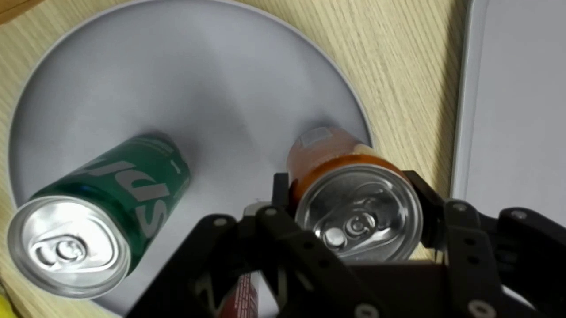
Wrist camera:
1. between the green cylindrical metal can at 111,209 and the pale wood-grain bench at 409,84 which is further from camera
pale wood-grain bench
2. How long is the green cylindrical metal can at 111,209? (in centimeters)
11.2
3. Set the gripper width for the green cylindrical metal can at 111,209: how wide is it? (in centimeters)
5.9
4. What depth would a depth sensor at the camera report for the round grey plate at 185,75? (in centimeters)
23.1
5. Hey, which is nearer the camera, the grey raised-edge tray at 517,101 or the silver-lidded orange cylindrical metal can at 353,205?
silver-lidded orange cylindrical metal can
